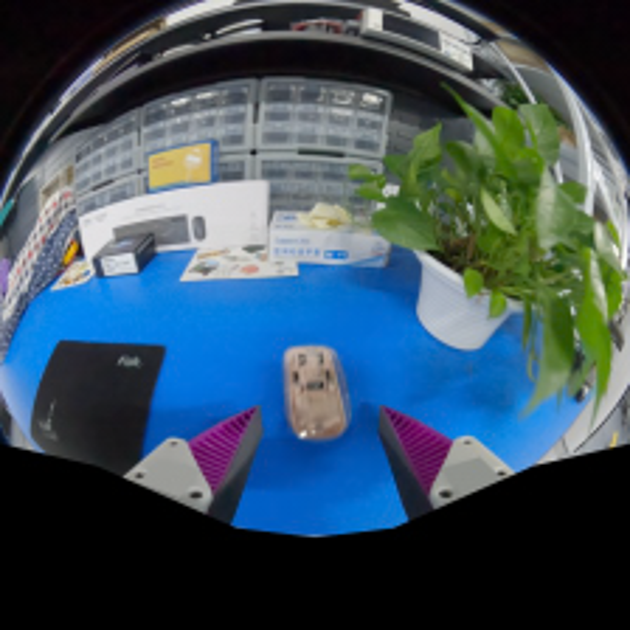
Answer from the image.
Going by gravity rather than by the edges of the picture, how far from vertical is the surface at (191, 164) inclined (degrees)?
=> 1°
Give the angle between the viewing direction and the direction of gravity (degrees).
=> 51°
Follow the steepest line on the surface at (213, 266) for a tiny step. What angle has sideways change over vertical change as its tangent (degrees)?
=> 89°
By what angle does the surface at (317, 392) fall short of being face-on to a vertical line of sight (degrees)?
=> 2°
